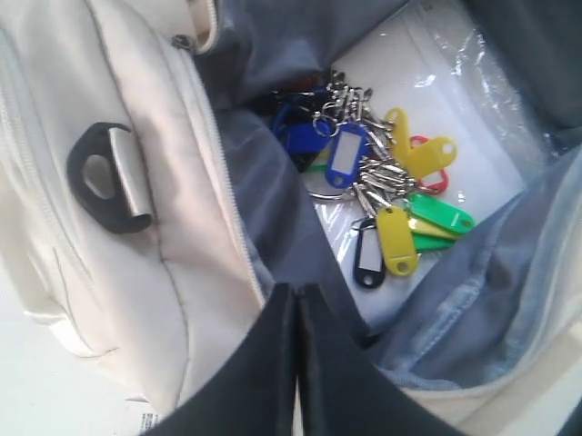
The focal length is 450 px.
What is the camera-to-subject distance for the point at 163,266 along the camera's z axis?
0.620ft

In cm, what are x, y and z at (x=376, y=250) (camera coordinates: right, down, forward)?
(6.0, 3.6, 30.4)

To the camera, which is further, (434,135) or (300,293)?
(434,135)

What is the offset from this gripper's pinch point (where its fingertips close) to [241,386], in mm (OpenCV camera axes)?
(-9, -2, -48)

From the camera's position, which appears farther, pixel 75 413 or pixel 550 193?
pixel 75 413

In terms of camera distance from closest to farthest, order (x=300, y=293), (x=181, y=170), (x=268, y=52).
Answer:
(x=300, y=293) → (x=181, y=170) → (x=268, y=52)

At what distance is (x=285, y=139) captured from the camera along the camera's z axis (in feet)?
1.05

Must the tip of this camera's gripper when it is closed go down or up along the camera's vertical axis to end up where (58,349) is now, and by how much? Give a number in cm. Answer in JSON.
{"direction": "down", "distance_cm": 7.6}

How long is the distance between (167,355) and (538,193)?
0.20 metres

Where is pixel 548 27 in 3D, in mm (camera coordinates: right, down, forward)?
(190, -125, 330)

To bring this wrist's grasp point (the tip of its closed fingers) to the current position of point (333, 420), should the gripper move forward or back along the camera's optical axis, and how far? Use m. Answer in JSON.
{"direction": "back", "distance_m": 0.058}

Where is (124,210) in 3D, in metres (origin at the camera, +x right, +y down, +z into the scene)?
(-0.067, 0.005, 0.181)

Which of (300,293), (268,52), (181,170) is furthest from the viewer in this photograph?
(268,52)

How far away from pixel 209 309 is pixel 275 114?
179mm

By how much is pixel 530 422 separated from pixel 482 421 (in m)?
0.04

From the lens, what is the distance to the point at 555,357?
0.34 meters

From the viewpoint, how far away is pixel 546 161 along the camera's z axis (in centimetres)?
34.9

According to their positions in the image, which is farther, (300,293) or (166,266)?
(166,266)

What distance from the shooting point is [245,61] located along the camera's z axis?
0.29 metres

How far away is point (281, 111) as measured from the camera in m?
0.32

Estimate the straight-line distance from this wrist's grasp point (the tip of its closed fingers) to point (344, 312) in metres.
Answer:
0.17

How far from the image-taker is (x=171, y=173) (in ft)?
0.62

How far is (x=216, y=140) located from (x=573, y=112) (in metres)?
0.29

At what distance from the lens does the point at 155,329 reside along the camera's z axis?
17.1 cm

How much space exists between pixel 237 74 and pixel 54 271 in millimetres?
180

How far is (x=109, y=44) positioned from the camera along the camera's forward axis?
202 millimetres

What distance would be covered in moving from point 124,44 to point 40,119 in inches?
1.91
